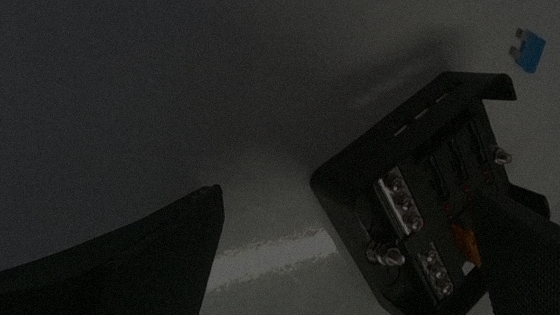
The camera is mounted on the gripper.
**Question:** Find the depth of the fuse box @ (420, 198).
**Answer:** 174 millimeters

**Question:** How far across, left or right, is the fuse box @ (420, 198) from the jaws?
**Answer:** Right by 35 millimeters

